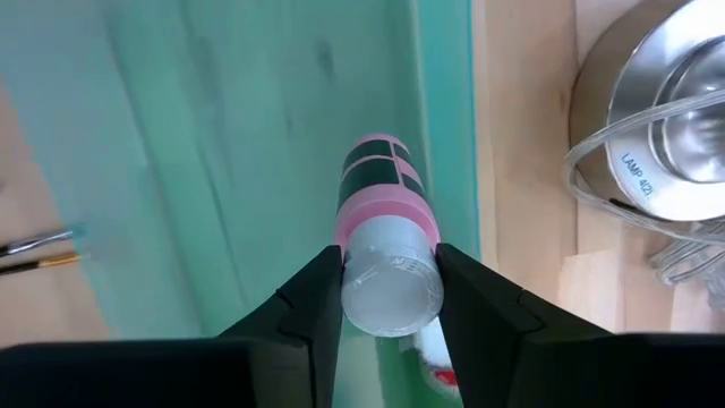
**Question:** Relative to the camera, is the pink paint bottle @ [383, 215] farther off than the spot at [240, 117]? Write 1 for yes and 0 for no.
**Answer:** 0

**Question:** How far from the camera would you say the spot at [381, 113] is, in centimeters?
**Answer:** 22 centimeters

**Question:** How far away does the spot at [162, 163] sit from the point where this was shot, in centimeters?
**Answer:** 22 centimeters

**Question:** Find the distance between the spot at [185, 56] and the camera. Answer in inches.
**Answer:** 8 inches

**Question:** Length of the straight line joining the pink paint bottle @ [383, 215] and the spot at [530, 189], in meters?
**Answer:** 0.17 meters

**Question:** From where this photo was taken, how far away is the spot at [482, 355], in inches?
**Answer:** 3 inches

